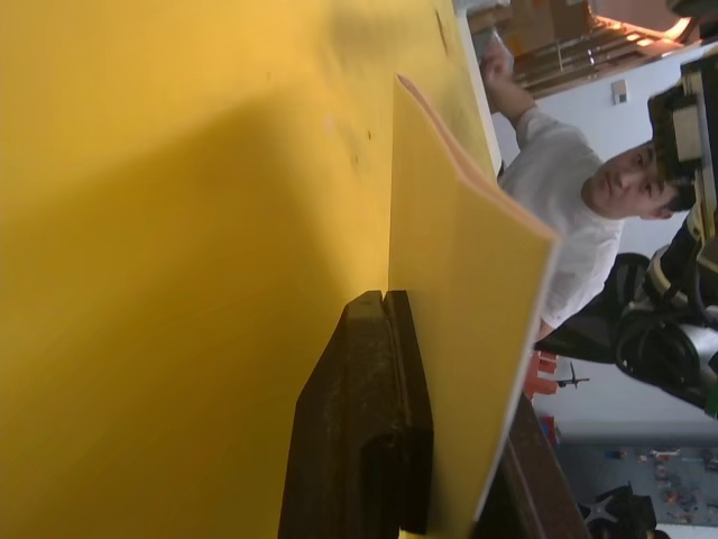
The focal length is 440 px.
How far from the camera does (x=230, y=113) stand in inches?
3.71

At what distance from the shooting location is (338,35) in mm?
153

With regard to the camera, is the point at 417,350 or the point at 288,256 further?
the point at 288,256

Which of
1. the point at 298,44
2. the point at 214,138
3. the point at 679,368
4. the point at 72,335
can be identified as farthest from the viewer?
the point at 679,368

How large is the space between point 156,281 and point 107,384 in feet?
0.056

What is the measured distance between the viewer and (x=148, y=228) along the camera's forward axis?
2.83 inches

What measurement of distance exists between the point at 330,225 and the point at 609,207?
99.3cm

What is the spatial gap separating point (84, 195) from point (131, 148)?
0.012 m

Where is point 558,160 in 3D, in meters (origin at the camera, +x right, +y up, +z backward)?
(0.447, 0.250, -1.004)

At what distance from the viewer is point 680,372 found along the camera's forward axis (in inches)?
12.61

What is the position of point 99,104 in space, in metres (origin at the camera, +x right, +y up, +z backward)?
(-0.040, 0.025, -0.067)

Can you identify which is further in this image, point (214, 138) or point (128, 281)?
point (214, 138)

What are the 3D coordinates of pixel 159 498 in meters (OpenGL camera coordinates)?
(-0.030, -0.034, -0.066)

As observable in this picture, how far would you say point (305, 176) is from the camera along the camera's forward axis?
4.60 inches

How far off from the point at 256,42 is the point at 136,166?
0.179 ft

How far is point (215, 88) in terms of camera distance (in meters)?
0.092

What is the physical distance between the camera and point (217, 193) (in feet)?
0.284

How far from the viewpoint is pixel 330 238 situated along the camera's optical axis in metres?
0.123

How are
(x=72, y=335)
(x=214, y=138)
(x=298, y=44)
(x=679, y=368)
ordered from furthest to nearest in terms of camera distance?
(x=679, y=368)
(x=298, y=44)
(x=214, y=138)
(x=72, y=335)

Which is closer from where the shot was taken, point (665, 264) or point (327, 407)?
point (327, 407)

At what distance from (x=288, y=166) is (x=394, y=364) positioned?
0.064 meters

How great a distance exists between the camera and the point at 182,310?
75mm
